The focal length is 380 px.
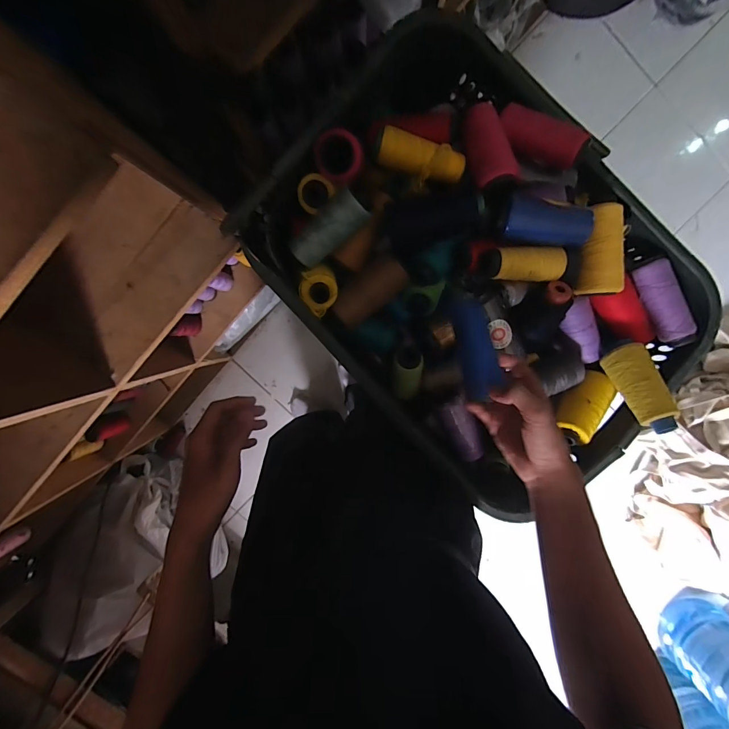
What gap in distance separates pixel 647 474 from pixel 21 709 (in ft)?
5.565

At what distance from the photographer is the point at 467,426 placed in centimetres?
53.5

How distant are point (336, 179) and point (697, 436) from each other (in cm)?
129.0

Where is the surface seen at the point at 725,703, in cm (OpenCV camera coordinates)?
(107.8, 101.1, 112.1)

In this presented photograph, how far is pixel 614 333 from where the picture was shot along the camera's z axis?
1.667 feet

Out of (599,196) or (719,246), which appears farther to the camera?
(719,246)

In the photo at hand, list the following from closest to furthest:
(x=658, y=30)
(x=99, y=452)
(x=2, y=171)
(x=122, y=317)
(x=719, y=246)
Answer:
(x=2, y=171)
(x=122, y=317)
(x=99, y=452)
(x=658, y=30)
(x=719, y=246)

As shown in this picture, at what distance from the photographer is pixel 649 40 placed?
1170 mm

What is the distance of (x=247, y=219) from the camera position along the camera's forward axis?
0.439 meters

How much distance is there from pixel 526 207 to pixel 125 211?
1.900ft

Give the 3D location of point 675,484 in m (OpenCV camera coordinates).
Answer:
(0.950, 0.366, 1.149)

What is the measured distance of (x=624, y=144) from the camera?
1.253 meters

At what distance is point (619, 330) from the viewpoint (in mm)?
504

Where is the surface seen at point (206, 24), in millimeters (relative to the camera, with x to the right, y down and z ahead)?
(-121, -262, 289)

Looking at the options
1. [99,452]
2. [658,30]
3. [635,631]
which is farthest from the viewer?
[658,30]

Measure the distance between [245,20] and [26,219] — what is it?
9.19 inches

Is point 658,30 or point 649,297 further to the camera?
point 658,30

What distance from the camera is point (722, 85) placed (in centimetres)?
120.9

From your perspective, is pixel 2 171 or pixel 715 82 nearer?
pixel 2 171

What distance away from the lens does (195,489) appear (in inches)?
13.37

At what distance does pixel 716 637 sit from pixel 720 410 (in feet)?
2.546

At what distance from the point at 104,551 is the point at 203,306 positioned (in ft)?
2.375

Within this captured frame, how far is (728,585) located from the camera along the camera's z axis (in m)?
1.213
